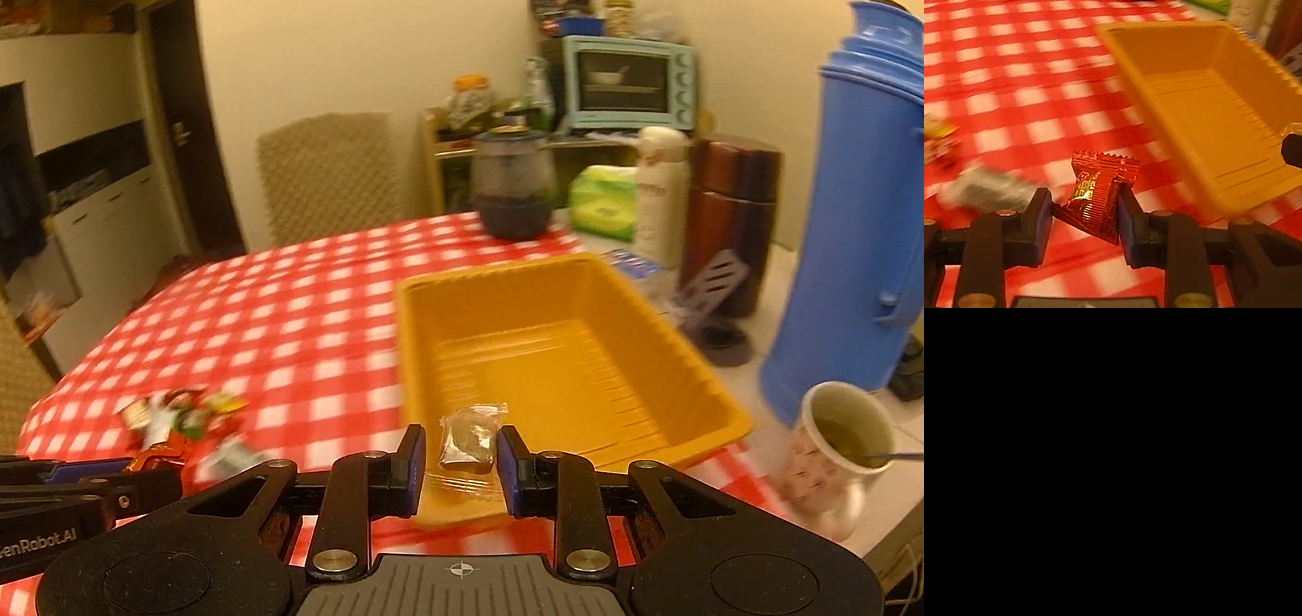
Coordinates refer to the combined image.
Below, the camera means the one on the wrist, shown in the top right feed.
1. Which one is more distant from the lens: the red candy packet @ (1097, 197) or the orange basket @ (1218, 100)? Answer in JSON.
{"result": "orange basket"}
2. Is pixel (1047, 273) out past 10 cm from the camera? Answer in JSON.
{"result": true}
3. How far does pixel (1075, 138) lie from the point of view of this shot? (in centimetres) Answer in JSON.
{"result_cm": 37.1}
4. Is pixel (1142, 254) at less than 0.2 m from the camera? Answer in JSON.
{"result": true}
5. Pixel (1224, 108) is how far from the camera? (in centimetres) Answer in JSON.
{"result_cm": 45.3}
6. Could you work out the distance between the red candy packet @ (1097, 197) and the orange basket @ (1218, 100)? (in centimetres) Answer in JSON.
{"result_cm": 36.2}
